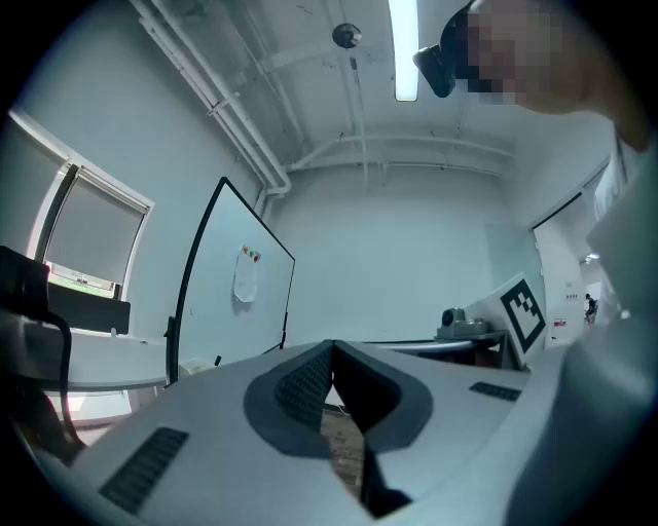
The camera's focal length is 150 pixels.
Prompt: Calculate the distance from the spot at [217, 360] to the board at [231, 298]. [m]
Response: 0.30 m

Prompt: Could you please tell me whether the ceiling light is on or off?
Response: It is on.

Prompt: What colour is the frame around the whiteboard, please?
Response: Black.

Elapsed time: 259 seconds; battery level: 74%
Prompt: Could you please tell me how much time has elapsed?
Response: The elapsed time is 259 seconds.

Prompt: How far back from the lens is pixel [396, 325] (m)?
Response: 1.51 m

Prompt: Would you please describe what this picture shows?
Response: A wide-angle view of a pale room shows a whiteboard with paper on it, a window with a blind, pipes along the ceiling, a panel with a black-and-white square pattern, and a person in a dark cap at the upper right.

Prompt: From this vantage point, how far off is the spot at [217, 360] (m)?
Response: 0.45 m

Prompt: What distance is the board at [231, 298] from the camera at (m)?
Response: 0.68 m

